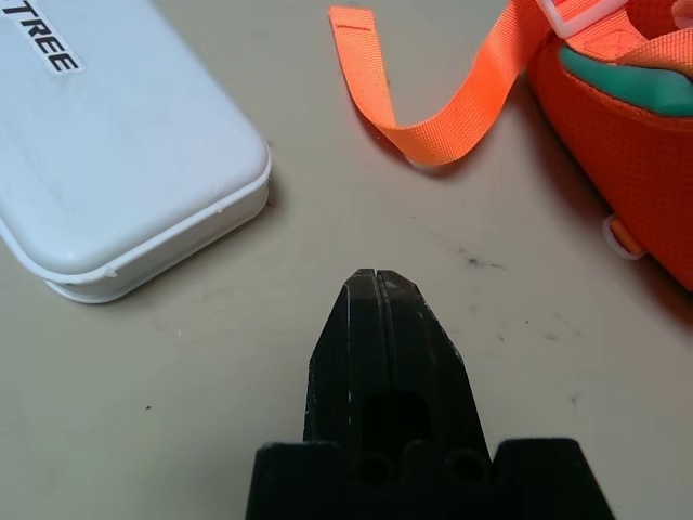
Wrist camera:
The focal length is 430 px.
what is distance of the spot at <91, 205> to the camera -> approx. 139 millimetres
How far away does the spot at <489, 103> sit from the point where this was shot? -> approx. 203 millimetres
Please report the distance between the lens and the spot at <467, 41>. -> approx. 244 millimetres
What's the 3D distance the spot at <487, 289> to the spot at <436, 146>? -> approx. 69 millimetres
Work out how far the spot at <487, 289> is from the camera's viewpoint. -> approx. 188 millimetres
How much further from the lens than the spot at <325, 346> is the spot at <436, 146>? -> approx. 105 millimetres
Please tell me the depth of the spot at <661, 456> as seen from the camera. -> approx. 177 millimetres
